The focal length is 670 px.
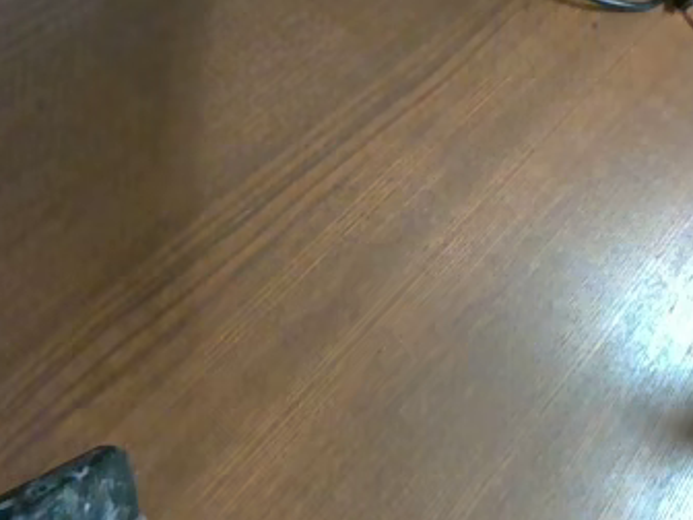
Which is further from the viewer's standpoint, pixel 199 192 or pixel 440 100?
pixel 440 100

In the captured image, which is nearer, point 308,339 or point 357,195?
point 308,339

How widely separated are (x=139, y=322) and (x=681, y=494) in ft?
1.008

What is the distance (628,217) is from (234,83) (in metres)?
0.255

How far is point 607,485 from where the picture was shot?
0.352 meters

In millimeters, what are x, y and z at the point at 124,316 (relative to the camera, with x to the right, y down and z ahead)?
(-106, 28, 354)

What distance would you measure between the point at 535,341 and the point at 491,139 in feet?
0.428

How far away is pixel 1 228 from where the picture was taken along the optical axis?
0.362m

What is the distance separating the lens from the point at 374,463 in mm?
344

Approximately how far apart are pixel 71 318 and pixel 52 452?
6.2 centimetres

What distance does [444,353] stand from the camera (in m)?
0.366

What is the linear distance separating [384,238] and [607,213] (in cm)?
14.6

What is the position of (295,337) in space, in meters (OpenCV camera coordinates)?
(-0.025, 0.040, 0.360)

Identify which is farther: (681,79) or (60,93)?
(681,79)

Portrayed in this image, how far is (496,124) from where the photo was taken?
0.417 metres

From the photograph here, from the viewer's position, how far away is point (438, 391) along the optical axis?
35.9 centimetres

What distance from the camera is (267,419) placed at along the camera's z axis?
1.133ft

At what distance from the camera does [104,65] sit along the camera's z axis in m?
0.398

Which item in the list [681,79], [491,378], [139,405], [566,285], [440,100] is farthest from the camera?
[681,79]

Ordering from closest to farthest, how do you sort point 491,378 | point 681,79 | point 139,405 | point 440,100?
point 139,405 < point 491,378 < point 440,100 < point 681,79

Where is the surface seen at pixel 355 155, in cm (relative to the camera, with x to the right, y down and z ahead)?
(0.7, -6.1, 39.8)

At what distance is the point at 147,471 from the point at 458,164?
235 millimetres

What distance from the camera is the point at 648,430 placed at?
36.4cm
